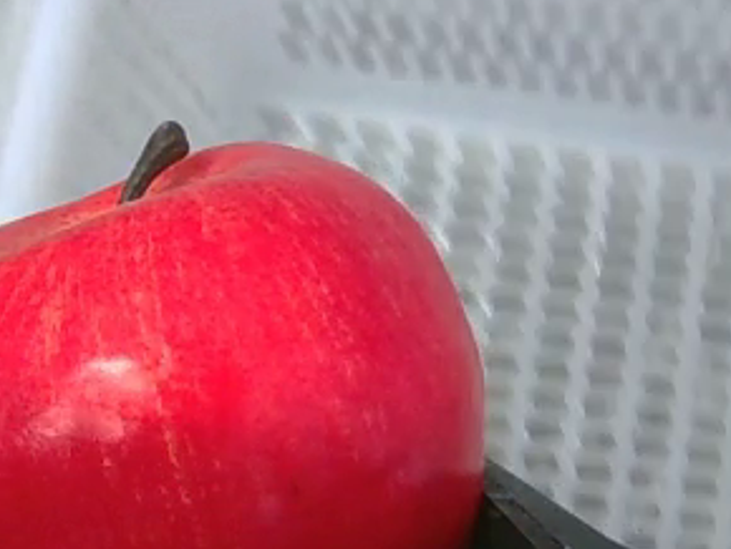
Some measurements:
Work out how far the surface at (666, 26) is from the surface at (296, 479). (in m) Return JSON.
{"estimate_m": 0.225}

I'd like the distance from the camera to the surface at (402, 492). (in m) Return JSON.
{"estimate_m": 0.111}

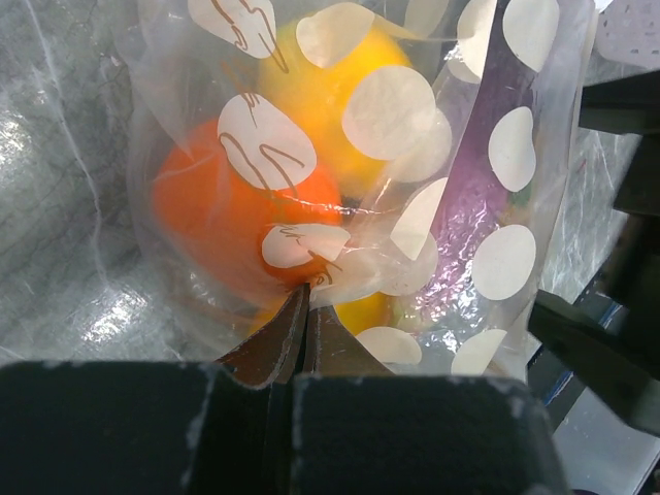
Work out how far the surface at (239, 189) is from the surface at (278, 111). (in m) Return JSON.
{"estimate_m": 0.031}

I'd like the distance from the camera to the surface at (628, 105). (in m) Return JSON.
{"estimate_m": 0.167}

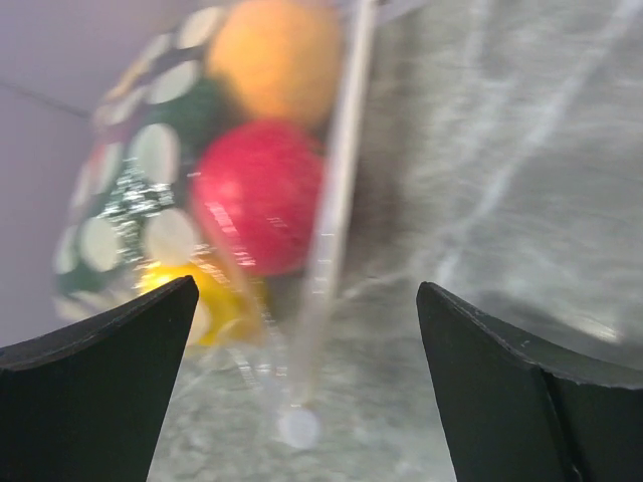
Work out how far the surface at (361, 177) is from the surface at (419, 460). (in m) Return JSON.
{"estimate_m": 0.148}

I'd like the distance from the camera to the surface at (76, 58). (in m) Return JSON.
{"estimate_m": 0.343}

